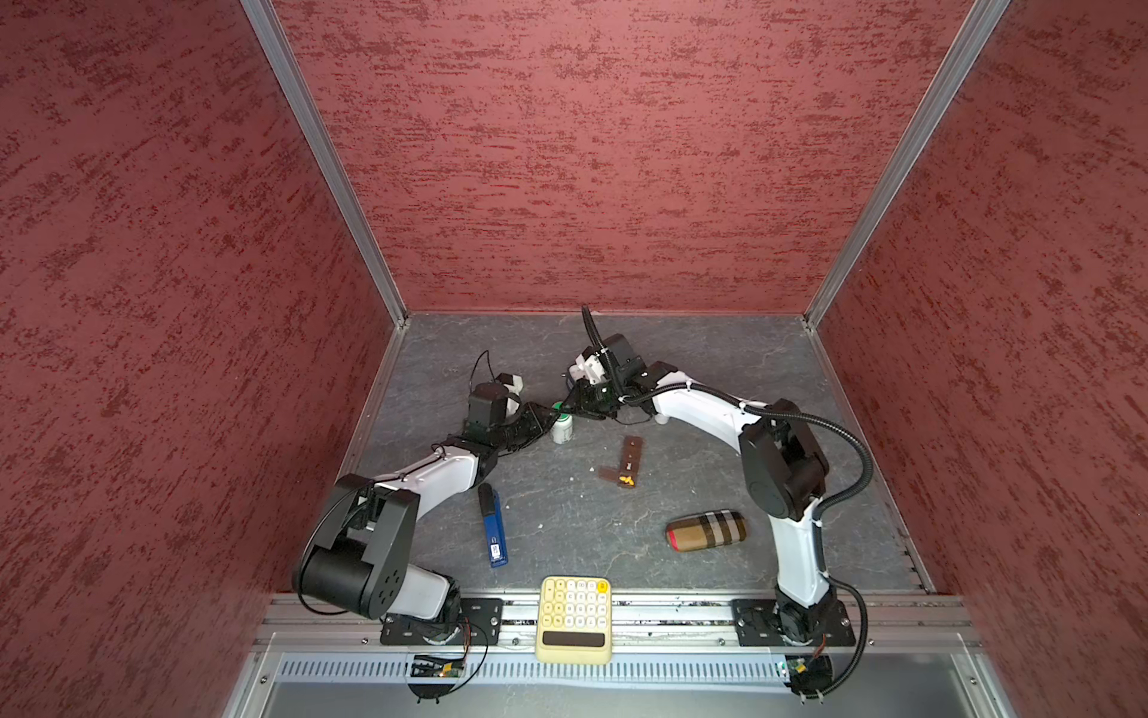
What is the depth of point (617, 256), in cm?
110.8
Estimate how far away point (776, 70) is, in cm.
78.2
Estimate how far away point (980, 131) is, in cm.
74.4
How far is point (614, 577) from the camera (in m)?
0.811
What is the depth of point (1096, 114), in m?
0.574
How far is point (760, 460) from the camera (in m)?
0.526
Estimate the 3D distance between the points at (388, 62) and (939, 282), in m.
1.106
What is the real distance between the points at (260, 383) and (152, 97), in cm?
42.5
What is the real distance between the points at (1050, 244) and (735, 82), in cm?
55.2
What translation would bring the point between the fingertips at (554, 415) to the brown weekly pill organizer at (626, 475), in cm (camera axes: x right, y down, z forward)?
15.3, 13.1, 1.4
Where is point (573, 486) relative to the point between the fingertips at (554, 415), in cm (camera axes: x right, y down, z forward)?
3.9, 15.3, 1.1
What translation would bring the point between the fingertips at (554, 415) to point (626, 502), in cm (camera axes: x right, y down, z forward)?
15.2, 18.0, -0.7
